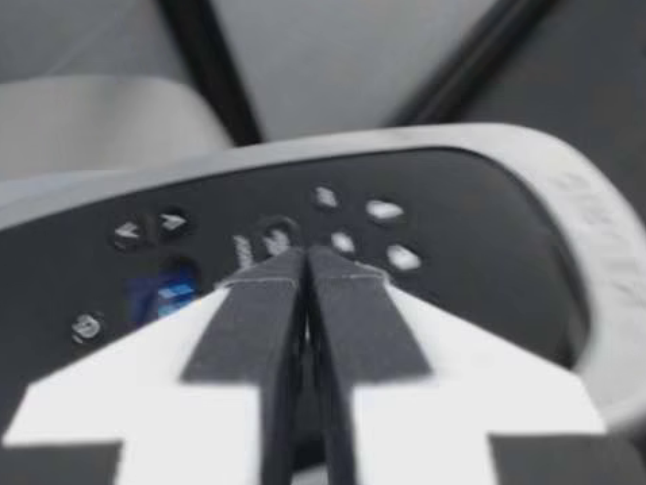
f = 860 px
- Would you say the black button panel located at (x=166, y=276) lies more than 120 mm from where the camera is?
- yes
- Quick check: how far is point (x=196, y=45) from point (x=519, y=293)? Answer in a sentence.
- The segment joining point (x=196, y=45) and point (x=519, y=293) has a length of 259 mm.
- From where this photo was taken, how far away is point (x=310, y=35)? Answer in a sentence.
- The depth of point (x=310, y=35) is 486 mm.
